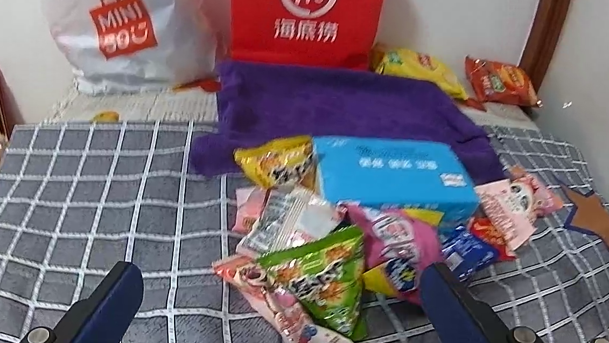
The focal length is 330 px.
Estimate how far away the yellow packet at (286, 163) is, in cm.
28.9
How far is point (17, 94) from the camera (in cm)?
58.3
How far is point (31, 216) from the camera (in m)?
0.266
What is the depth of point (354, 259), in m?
0.218
